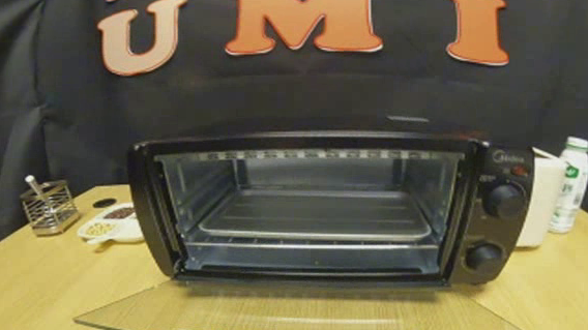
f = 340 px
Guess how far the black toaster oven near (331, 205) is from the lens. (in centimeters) It's 41.7 centimeters away.
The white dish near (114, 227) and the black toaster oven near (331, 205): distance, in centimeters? Estimated: 37.4 centimeters.
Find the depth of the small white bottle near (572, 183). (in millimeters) Roughly 392 millimeters from the viewpoint.
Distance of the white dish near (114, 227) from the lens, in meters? The depth is 0.515 meters.
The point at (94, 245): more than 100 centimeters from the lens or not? No.
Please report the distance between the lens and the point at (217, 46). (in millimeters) 800 millimeters or so.
